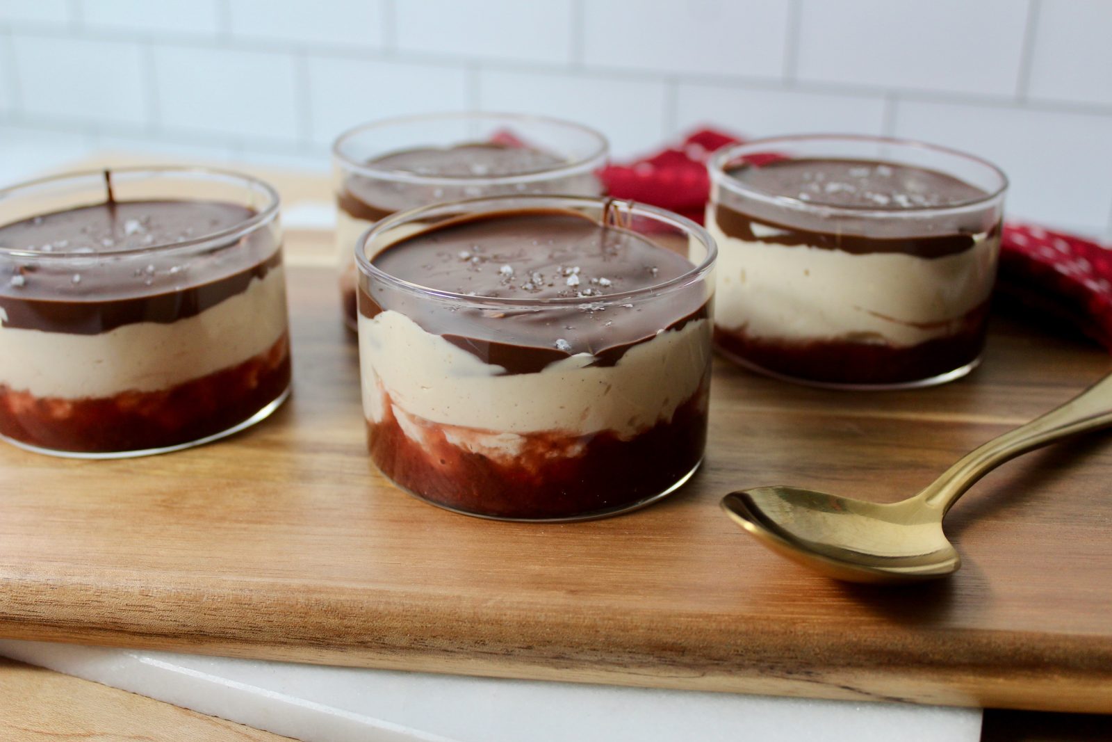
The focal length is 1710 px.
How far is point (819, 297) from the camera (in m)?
0.479
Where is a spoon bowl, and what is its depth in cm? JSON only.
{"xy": [846, 535], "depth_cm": 39.4}
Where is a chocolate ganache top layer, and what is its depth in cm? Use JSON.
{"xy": [536, 276], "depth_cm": 42.4}
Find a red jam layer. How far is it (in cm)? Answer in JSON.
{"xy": [544, 465], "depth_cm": 40.8}
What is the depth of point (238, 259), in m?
0.450
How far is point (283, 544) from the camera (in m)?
0.409
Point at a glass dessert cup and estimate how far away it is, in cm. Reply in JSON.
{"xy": [536, 352], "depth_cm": 39.4}
